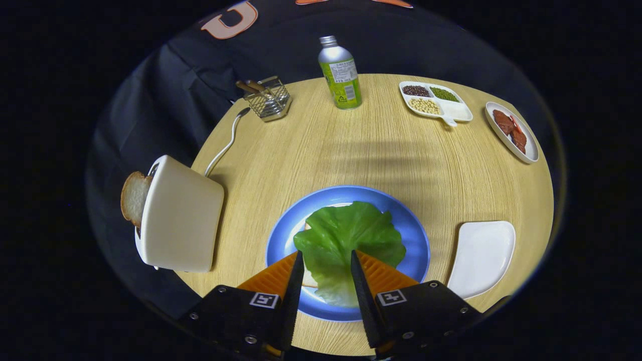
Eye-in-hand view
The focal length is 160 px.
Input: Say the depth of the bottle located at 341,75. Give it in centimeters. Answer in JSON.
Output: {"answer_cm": 22.8}
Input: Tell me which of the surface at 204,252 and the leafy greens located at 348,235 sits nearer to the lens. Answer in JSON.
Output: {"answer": "leafy greens located at 348,235"}
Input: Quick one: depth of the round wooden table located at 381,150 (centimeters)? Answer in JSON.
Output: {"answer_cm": 26.2}
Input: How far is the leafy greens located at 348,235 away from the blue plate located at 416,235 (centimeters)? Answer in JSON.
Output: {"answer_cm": 8.3}
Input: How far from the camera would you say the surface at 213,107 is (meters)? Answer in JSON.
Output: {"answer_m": 0.643}
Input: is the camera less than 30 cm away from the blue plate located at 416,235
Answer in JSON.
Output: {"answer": true}
